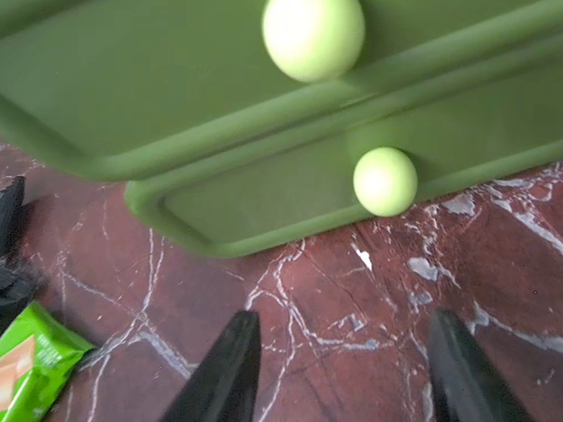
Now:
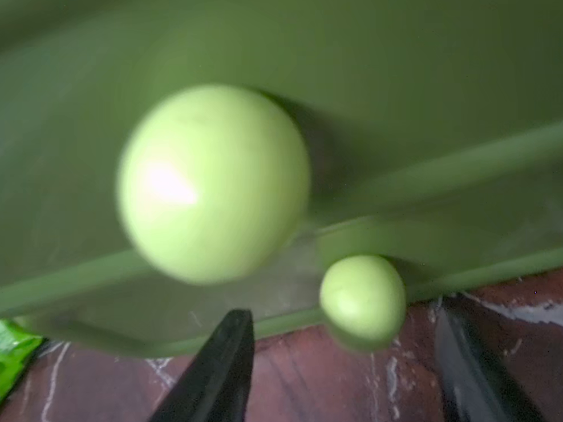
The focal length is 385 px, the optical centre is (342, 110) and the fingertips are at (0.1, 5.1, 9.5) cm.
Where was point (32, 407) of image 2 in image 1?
[75, 420]
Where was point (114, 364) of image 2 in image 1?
[153, 380]
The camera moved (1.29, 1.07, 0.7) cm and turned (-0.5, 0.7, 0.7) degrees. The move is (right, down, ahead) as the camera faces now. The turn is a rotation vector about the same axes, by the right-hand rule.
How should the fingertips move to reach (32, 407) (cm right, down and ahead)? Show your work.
Match in image 1: (75, 420)
Lens distortion: small
Without the rotation = (75, 420) rotated by (0.5, -0.7, -0.7) degrees = (74, 420)
Parallax in x = 74 − 32 = 42 px
Pixels from centre = 74 − 342 = -268 px
Depth = (focal length × move right − pixels from centre × move ahead) / parallax = (385 × 1.29 − (-268) × 0.7) / 42 = (496.65 − (-187.6)) / 42 = 684.25 / 42 = 16.3 cm
Right of the camera ≈ -13.1 cm
Down from the camera ≈ 11.8 cm
From the fingertips = (right, down, depth) − fingertips = (-13.1, 11.8, 16.3) − (0.1, 5.1, 9.5) = (-13.2, 6.7, 6.8) cm
Would closing now pinch that exact spot? no
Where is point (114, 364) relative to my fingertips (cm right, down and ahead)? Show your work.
Match in image 1: (153, 380)
Lens distortion: small
Without the rotation = (153, 380) rotated by (0.5, -0.7, -0.7) degrees = (152, 379)
Parallax in x = 152 − 114 = 38 px
Pixels from centre = 152 − 342 = -190 px
Depth = (focal length × move right − pixels from centre × move ahead) / parallax = (385 × 1.29 − (-190) × 0.7) / 38 = (496.65 − (-133)) / 38 = 629.65 / 38 = 16.6 cm
Right of the camera ≈ -9.8 cm
Down from the camera ≈ 10.2 cm
From the fingertips = (right, down, depth) − fingertips = (-9.8, 10.2, 16.6) − (0.1, 5.1, 9.5) = (-9.9, 5.1, 7.1) cm
Would closing now pinch that exact spot? no
